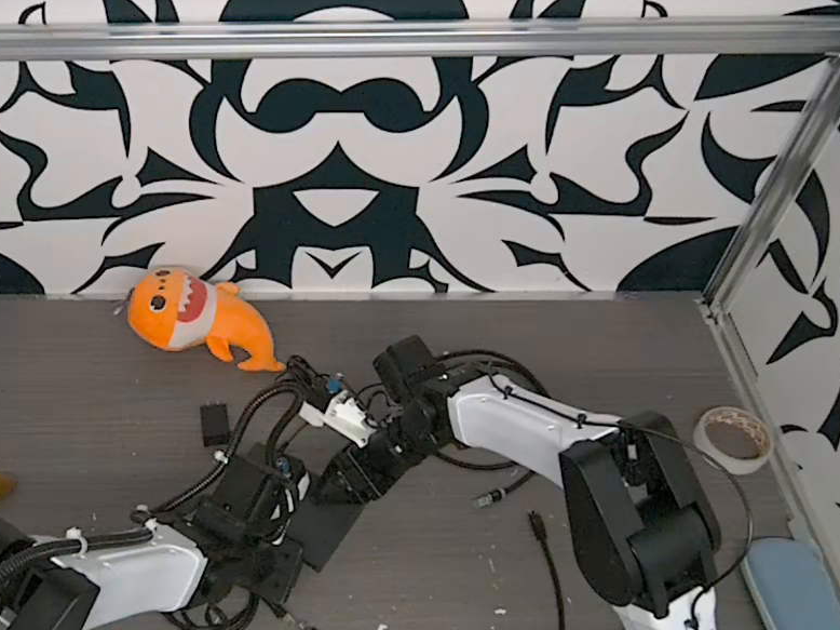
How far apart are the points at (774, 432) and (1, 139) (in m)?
1.142
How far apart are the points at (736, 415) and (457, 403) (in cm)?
53.4
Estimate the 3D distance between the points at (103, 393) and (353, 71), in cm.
56.5
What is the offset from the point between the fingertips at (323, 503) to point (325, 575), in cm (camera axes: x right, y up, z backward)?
0.1, -7.9, 4.3
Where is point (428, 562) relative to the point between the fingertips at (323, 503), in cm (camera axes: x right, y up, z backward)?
12.3, -6.5, 3.6
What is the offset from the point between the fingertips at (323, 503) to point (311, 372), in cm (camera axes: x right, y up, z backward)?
-1.2, 16.3, -13.7
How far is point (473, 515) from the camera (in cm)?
101.0
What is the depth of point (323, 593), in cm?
94.3
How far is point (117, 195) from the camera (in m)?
1.151
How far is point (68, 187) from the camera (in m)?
1.149
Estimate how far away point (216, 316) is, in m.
1.127
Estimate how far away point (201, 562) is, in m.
0.673
